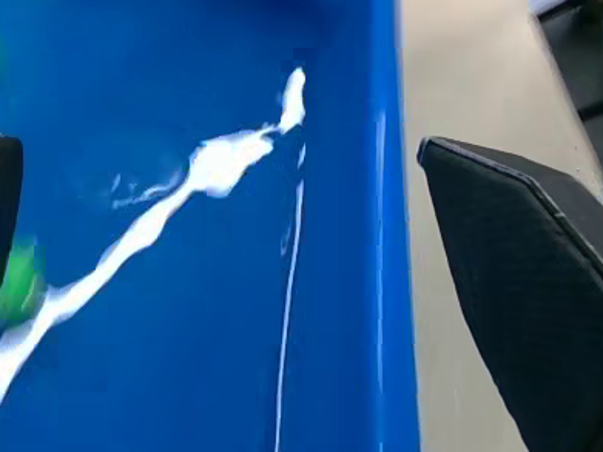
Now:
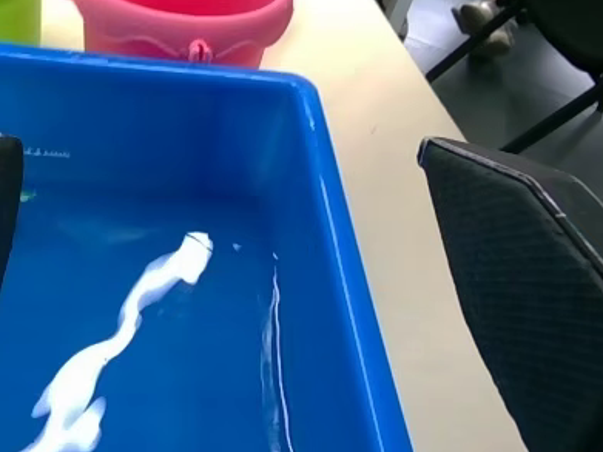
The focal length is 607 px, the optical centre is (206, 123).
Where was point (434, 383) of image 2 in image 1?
hidden
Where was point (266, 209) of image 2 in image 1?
[327, 26]
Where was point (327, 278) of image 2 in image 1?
[369, 45]
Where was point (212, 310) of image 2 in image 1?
[259, 91]
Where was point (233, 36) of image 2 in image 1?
out of view
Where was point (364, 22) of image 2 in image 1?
out of view
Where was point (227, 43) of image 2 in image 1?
out of view
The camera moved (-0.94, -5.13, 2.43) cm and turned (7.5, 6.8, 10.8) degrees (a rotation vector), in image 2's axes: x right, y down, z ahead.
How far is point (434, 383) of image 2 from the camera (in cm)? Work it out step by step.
Match in image 1: hidden, so can't triangulate
Estimated depth: about 20.9 cm
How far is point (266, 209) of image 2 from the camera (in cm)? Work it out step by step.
Match in image 1: (327, 26)
Lens distortion: small
With the camera's turn undone = (327, 26) rotated by (-7.5, -6.8, -10.8) degrees = (240, 93)
Disparity in y = 93 - 209 = -116 px
Pixels from centre = 93 - 123 = -30 px
Depth = (focal length * move down - pixels from centre * move ahead) / disparity = (607 * (-5.13) - (-30) * 2.43) / (-116) = (-3113.91 - (-72.9)) / (-116) = -3041.01 / (-116) = 26.2 cm
